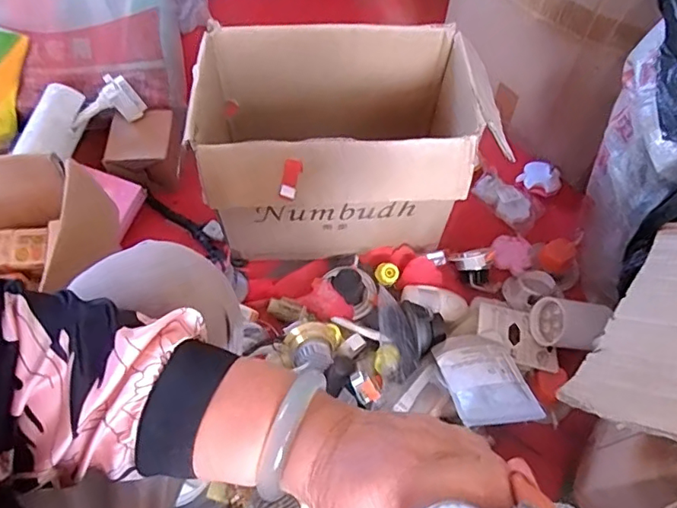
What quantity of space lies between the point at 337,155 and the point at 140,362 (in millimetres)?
420

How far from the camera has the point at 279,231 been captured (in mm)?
806

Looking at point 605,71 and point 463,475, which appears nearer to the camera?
point 463,475

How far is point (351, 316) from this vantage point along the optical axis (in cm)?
85.6

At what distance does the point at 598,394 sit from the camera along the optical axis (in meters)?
0.531

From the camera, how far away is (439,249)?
0.918 metres

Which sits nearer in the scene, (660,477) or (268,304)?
(660,477)

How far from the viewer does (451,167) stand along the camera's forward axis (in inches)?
26.38

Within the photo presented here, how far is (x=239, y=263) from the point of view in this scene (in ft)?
2.959

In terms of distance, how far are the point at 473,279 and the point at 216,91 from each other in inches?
20.21

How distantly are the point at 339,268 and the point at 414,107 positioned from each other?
0.294 m

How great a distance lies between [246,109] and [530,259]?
548mm

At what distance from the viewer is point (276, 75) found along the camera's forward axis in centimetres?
80.6

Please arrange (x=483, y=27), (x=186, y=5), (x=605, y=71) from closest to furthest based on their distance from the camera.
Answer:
(x=605, y=71), (x=483, y=27), (x=186, y=5)

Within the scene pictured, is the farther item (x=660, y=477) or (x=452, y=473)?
(x=660, y=477)

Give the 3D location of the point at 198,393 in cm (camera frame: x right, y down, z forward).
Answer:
(-8.0, 8.0, 30.0)

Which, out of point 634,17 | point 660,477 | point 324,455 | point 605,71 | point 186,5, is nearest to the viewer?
point 324,455

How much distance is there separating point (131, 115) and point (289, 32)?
36.4 centimetres

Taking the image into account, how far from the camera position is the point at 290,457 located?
0.906 feet

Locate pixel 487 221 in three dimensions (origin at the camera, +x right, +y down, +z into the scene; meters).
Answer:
(0.277, -0.061, 0.969)

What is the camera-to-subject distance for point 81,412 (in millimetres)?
281

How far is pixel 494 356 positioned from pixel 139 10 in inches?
33.27

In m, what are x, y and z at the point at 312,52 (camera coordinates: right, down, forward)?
(-0.038, -0.295, 0.765)
